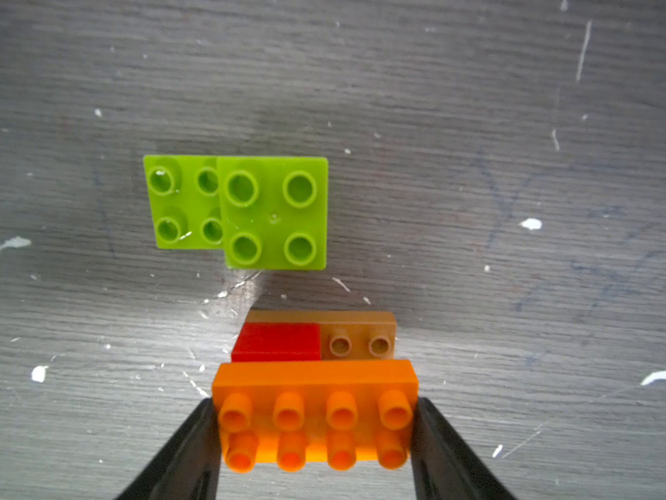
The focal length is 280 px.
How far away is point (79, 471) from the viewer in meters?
0.147

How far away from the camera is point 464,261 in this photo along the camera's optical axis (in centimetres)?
11.4

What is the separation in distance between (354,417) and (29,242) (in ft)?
0.464

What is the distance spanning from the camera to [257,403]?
0.081 meters

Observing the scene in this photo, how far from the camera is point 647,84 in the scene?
9.7 centimetres

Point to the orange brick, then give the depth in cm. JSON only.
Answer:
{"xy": [314, 381], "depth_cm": 8.2}

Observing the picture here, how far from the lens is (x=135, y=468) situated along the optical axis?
0.480ft

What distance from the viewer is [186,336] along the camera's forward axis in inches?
4.86

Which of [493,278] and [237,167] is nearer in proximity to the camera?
[237,167]

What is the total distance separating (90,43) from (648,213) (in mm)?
208

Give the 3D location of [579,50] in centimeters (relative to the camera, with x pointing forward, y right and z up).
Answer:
(9.4, 8.0, 6.1)

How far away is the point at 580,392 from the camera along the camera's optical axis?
0.439 feet

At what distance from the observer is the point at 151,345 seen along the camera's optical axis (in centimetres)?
12.5

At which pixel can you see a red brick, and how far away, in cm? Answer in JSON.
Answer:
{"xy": [277, 343], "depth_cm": 9.8}

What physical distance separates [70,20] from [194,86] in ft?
0.139

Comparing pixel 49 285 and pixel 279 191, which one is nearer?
pixel 279 191

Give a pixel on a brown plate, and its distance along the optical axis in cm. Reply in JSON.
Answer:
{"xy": [357, 333], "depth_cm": 11.1}

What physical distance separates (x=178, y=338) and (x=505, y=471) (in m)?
0.177

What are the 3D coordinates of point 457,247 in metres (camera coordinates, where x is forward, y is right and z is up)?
(0.113, 0.049, 0.001)

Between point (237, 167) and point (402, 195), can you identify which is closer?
point (237, 167)
